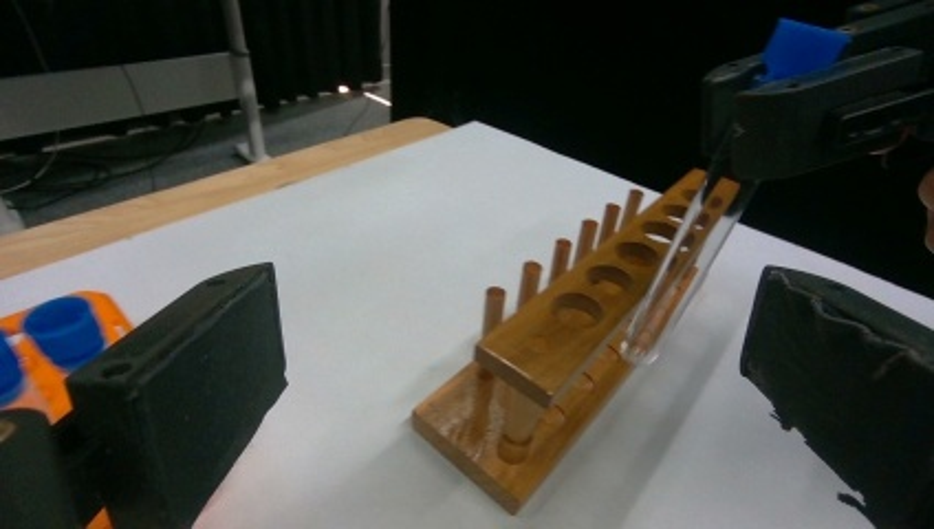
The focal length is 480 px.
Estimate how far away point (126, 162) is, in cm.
172.8
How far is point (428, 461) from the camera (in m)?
0.233
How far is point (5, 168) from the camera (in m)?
1.590
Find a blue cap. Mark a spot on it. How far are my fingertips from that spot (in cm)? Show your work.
Where the fingertips would meet: at (508, 297), depth ≈ 11.4 cm
Blue cap: at (805, 47), depth ≈ 11.5 cm
Ahead = object depth - fingertip depth = 11.5 - 11.4 = 0.1 cm
Right of the fingertips ≈ 7.2 cm
Down from the fingertips ≈ -6.0 cm
Distance = sqrt(ahead^2 + right^2 + down^2) = sqrt(0.1^2 + 7.2^2 + (-6.0)^2) = 9.4 cm
